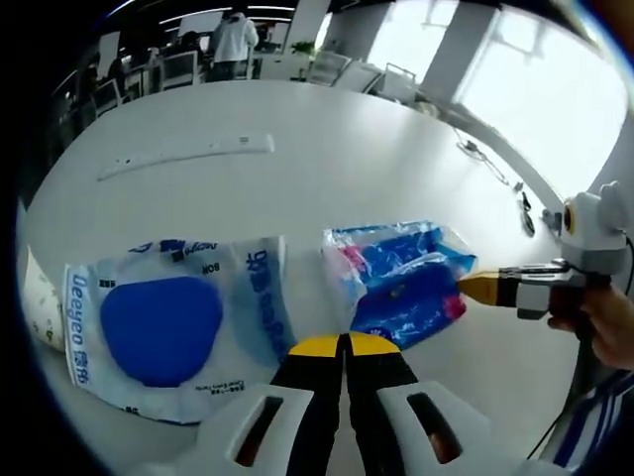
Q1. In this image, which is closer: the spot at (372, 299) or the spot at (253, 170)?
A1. the spot at (372, 299)

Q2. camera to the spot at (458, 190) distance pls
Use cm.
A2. approximately 34.7cm

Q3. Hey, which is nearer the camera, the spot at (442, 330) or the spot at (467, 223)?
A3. the spot at (442, 330)

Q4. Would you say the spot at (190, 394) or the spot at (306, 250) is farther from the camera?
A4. the spot at (306, 250)

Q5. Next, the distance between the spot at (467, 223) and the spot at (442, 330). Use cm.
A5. approximately 19.6cm

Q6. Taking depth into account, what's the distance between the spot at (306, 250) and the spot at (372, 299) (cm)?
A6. approximately 6.8cm

